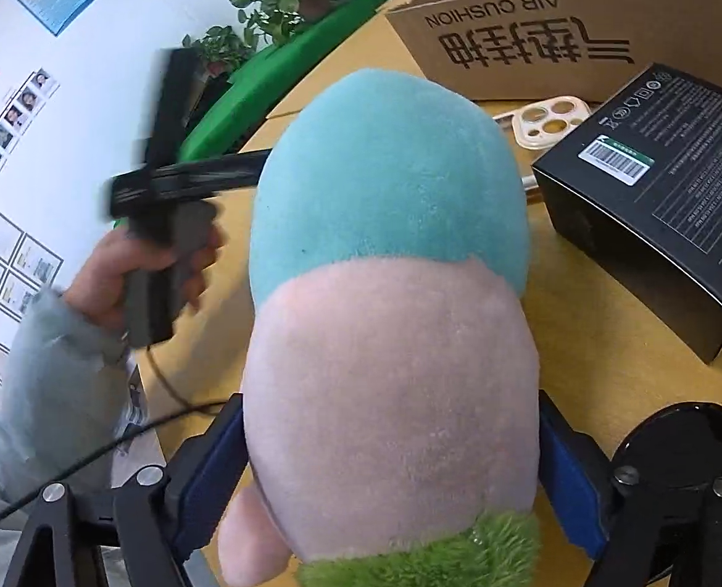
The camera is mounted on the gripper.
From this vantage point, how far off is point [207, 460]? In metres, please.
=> It's roughly 0.082 metres from the lens.
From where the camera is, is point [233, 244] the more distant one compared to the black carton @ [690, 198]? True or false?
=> true
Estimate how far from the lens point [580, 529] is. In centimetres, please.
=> That's 6.4 centimetres.
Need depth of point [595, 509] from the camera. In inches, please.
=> Estimated at 2.4 inches.
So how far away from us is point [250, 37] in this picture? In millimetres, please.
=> Approximately 1764 millimetres.
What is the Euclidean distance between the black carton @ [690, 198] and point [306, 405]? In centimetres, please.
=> It's about 13.6 centimetres.
